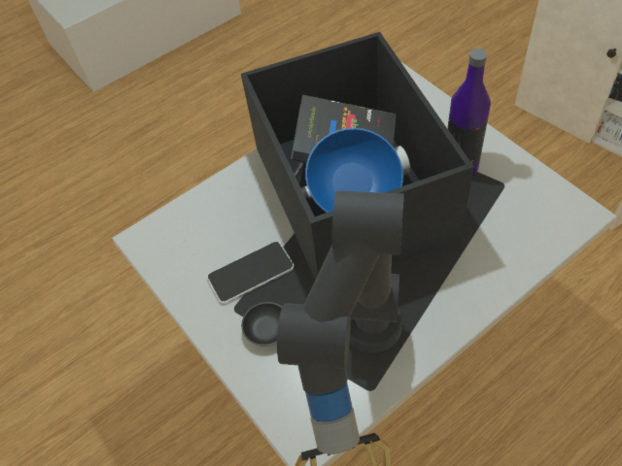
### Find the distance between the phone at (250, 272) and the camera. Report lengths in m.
1.30 m

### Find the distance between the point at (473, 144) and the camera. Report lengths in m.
1.32 m

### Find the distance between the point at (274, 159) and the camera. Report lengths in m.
1.27 m

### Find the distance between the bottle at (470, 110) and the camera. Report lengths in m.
1.25 m

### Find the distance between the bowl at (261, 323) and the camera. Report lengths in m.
1.24 m

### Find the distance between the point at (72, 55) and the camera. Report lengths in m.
2.57 m

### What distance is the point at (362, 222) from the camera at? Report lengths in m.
0.83 m

